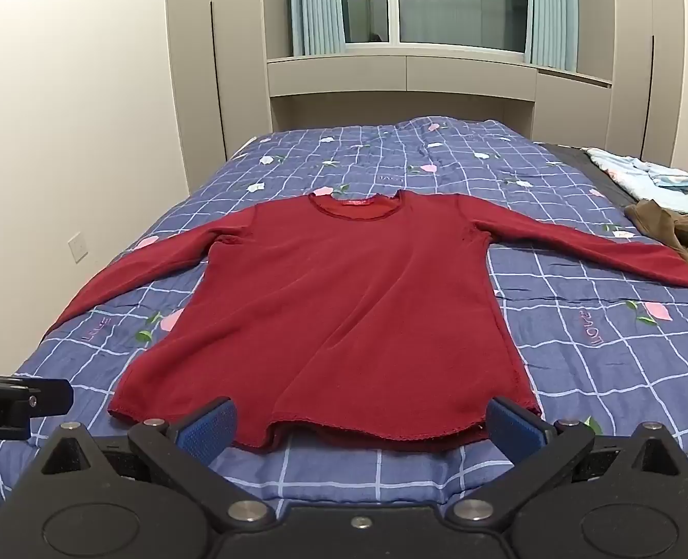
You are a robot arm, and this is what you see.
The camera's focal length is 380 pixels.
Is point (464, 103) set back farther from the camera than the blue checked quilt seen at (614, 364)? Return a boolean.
true
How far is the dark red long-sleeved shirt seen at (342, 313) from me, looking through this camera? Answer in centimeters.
40.6 cm
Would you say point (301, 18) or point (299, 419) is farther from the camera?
point (301, 18)
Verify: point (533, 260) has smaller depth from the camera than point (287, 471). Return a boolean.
false
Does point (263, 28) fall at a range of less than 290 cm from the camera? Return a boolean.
true
